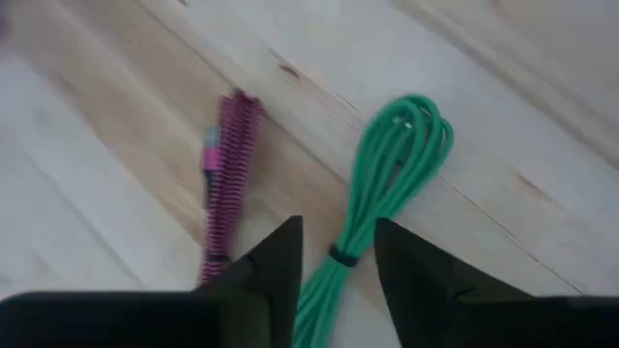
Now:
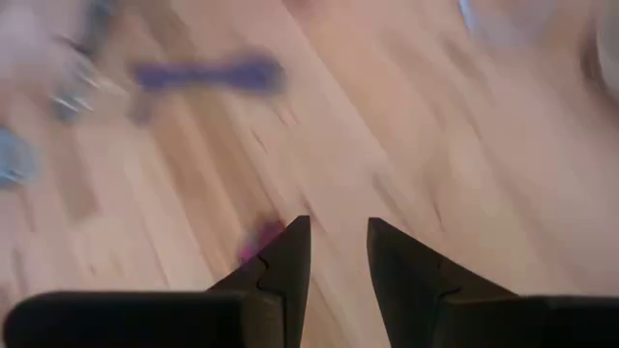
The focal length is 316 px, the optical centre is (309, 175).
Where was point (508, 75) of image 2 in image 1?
out of view
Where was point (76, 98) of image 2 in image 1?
out of view
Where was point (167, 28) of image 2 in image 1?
out of view
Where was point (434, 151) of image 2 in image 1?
out of view
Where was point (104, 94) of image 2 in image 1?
out of view
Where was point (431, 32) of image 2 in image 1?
out of view
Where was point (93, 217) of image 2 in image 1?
out of view
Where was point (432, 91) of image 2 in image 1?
out of view
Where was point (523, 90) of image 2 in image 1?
out of view
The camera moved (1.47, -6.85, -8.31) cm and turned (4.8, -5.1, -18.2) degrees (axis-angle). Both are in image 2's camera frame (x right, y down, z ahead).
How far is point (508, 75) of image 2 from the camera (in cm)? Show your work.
Same point in image 1: out of view, so can't triangulate
Estimated depth ≈ 21.0 cm
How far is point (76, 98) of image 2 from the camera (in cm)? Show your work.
Same point in image 1: out of view, so can't triangulate
Estimated depth ≈ 35.2 cm
